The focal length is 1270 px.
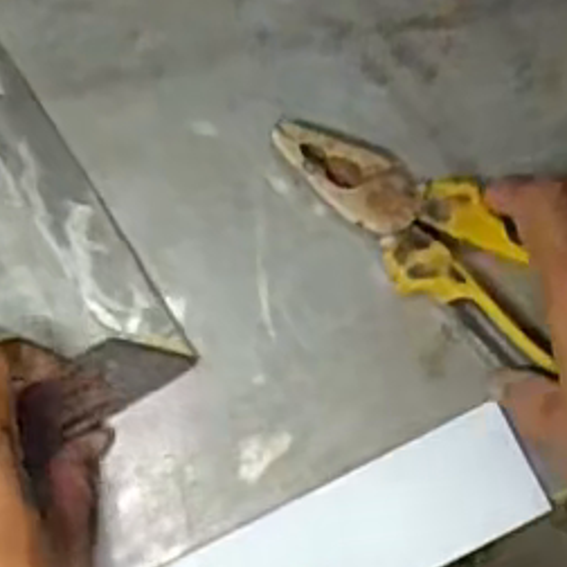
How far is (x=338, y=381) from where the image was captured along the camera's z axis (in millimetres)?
520

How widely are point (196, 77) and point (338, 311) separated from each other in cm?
11.2

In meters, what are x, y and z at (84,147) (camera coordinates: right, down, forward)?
(-0.080, -0.054, 0.523)

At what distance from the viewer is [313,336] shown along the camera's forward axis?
521 millimetres

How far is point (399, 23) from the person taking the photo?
0.541 meters

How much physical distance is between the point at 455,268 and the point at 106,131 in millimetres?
151

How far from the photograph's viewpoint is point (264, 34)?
0.533m

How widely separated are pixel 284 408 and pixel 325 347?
3.0 centimetres

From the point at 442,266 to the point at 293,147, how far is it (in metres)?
0.076

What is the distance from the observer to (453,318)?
519 mm

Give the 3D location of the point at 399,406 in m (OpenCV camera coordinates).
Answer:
(0.048, 0.051, 0.520)

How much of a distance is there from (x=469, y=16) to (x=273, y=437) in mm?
196

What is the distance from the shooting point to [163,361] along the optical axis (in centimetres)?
51.5

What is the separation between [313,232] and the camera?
0.525 meters

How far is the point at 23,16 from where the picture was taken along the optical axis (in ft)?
1.754

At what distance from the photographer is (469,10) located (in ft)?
1.787

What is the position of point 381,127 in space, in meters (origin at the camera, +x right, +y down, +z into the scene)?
(0.041, -0.065, 0.533)

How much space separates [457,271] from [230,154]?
105 mm
